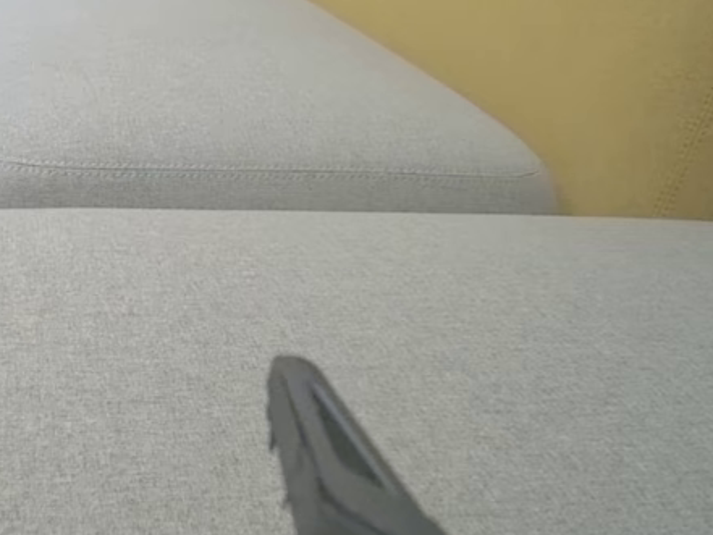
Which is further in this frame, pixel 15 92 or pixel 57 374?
pixel 15 92

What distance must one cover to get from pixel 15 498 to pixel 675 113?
0.675 meters

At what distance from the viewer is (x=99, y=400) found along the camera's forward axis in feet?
0.941

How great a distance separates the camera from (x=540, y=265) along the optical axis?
0.479 metres

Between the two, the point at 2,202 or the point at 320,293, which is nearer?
the point at 320,293

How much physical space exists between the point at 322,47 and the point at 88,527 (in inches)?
30.91

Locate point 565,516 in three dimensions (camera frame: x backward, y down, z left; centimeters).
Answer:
(-29.5, 8.5, -6.8)

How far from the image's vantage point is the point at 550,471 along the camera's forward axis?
31.4 cm

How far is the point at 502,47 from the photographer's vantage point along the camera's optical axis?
3.151ft

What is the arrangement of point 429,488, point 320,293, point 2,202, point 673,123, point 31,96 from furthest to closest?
1. point 673,123
2. point 31,96
3. point 2,202
4. point 320,293
5. point 429,488

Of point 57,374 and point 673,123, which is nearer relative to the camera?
point 57,374

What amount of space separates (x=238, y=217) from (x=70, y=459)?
255 millimetres

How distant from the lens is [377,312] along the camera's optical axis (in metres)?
0.389

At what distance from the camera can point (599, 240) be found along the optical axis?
54.1 centimetres

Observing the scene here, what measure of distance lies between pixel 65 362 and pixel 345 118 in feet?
1.608

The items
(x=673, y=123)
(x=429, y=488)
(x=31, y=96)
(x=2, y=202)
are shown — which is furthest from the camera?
(x=673, y=123)

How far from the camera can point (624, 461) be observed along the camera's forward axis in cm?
33.0

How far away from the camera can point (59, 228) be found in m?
0.426

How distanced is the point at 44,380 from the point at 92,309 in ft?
0.196

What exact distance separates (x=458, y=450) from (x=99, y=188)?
1.305ft

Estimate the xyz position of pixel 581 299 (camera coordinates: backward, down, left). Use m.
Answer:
(-0.445, 0.017, -0.107)

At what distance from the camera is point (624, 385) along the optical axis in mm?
376

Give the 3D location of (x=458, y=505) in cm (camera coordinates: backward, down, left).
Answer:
(-28.6, 8.1, -3.3)
